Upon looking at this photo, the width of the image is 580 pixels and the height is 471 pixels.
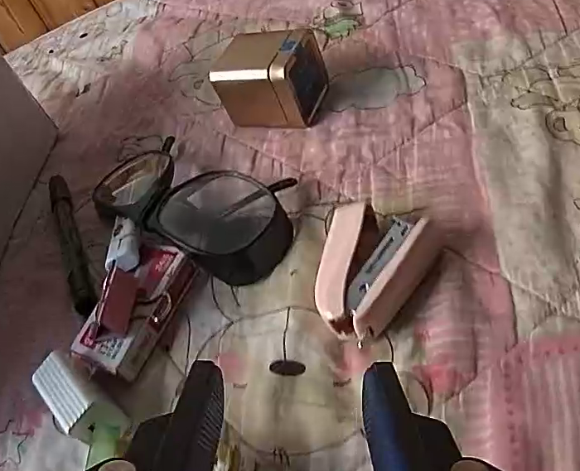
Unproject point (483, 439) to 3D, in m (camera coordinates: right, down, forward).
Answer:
(0.069, 0.072, 0.162)

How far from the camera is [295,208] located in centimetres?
26.0

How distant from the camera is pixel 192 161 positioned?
31.3cm

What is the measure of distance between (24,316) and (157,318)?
0.364 feet

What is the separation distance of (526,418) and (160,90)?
0.345 meters

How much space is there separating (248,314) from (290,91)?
128 mm

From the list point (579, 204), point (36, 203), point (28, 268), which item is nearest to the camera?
point (579, 204)

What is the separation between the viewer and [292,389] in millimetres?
200

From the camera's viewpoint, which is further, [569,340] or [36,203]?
[36,203]

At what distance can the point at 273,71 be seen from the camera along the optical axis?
27.2 centimetres

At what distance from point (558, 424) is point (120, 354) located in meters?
0.185

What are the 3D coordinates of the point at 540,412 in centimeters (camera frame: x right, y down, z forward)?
(9.0, 6.3, 16.0)

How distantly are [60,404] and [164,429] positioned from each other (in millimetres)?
142

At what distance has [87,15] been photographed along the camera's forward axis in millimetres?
585

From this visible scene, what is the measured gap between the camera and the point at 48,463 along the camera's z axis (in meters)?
0.210

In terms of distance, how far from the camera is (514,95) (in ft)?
0.853

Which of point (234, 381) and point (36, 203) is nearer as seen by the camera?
point (234, 381)

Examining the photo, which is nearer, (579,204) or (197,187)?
(579,204)

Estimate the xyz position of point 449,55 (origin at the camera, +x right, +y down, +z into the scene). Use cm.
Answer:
(10.2, -11.5, 30.1)

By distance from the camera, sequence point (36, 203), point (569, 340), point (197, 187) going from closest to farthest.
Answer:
point (569, 340)
point (197, 187)
point (36, 203)

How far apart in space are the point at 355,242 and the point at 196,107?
193 mm

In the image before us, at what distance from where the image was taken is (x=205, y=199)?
26.5 centimetres

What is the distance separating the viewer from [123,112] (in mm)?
385
